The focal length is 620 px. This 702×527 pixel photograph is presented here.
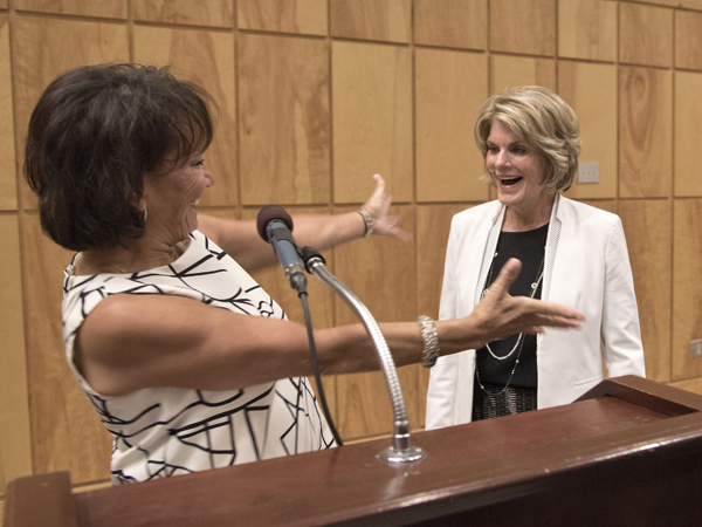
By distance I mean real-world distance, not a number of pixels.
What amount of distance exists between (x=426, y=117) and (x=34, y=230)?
2.22 meters

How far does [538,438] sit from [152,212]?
2.58ft

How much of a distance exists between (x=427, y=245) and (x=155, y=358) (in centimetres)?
289

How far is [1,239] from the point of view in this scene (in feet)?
9.46

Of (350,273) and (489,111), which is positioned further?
(350,273)

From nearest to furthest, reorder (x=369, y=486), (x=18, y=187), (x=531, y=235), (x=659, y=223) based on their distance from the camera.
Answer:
(x=369, y=486) → (x=531, y=235) → (x=18, y=187) → (x=659, y=223)

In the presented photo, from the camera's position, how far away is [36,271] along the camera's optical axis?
2.94 meters

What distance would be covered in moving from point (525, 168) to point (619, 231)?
37cm

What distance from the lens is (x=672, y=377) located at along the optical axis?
14.8ft

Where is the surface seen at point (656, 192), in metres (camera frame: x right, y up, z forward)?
(2.20, 0.51, 4.45)

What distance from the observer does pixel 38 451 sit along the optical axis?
2984 millimetres

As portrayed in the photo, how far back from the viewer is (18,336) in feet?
9.61

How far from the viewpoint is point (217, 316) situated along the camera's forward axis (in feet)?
3.43

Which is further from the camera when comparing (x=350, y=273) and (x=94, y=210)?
(x=350, y=273)

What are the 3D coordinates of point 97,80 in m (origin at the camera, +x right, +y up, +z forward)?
(-0.45, 0.32, 1.10)

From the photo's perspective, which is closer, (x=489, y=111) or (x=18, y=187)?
(x=489, y=111)

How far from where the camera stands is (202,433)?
1080 mm

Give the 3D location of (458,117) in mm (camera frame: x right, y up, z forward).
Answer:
(659, 896, 3811)

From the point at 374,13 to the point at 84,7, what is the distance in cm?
153

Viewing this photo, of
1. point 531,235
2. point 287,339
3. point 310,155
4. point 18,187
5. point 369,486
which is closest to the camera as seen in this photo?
point 369,486

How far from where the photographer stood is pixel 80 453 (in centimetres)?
306

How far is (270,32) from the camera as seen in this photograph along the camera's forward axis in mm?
3299

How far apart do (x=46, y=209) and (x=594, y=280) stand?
1607mm
